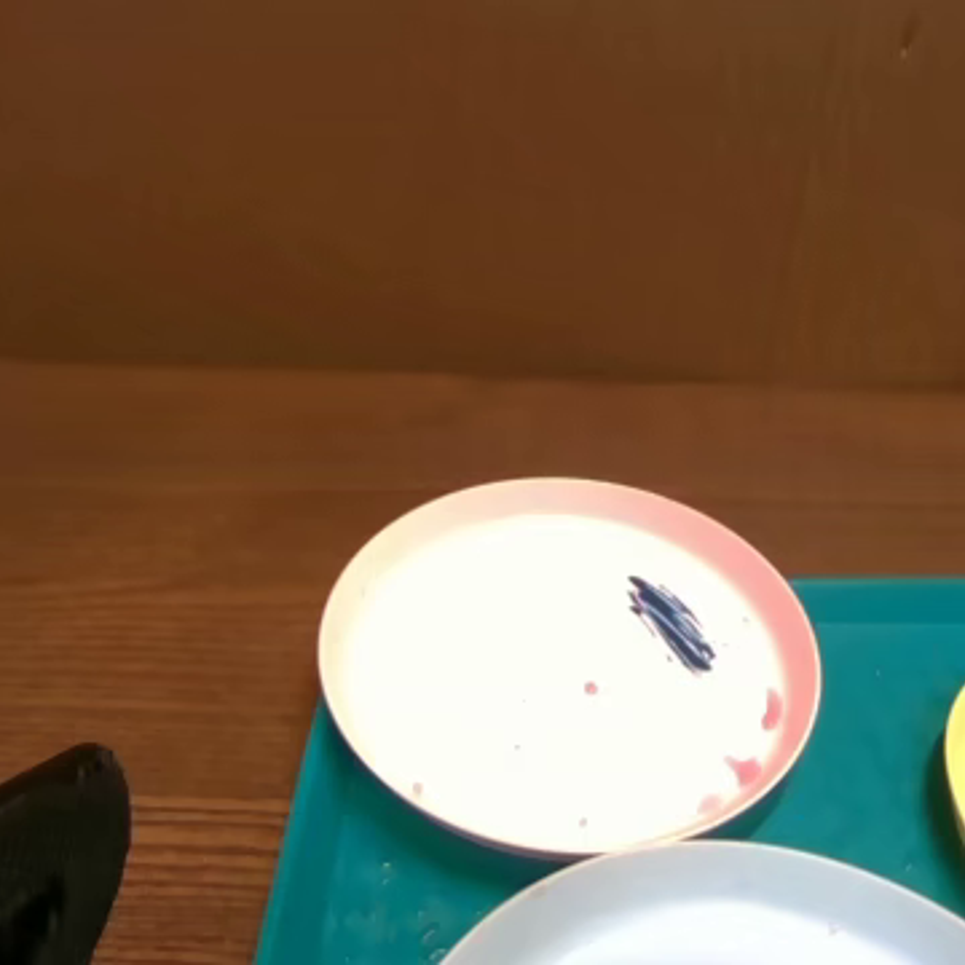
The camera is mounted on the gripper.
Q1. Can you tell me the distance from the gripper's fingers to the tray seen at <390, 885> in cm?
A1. 19.8

